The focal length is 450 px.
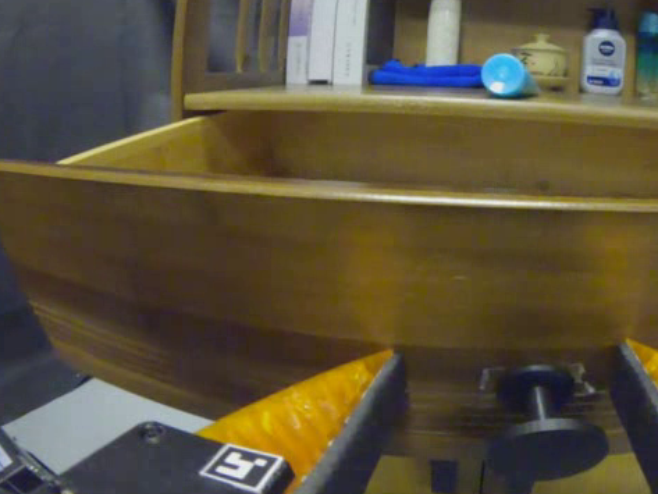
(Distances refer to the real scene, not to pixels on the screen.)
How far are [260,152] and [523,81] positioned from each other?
256mm

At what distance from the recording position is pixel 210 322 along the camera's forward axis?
17.8 cm

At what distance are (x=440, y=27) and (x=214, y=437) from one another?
588 mm

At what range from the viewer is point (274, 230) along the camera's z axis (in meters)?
0.145

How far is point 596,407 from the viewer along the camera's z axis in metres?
0.143

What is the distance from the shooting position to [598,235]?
0.371 ft

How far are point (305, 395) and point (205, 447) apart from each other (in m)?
0.043

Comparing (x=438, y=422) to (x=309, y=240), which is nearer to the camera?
(x=309, y=240)

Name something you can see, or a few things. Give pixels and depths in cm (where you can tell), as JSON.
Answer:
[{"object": "square black-and-white marker", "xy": [241, 469], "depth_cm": 8.3}, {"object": "worktop", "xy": [495, 102], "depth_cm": 27.0}, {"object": "drawer knob", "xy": [543, 426]}, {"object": "small white bottle", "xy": [604, 59], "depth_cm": 46.1}]

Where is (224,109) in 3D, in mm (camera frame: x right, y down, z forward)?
(-90, -117, 337)

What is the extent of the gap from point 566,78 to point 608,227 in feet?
1.589

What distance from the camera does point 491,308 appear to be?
135mm

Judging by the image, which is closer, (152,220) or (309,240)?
(309,240)

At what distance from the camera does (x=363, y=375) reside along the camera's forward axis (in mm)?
142

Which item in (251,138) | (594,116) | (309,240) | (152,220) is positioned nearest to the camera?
(309,240)

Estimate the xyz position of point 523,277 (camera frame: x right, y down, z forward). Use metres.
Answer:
(0.058, 0.012, 0.127)

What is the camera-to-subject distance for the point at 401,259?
13.6 cm

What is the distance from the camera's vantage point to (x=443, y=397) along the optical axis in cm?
16.1
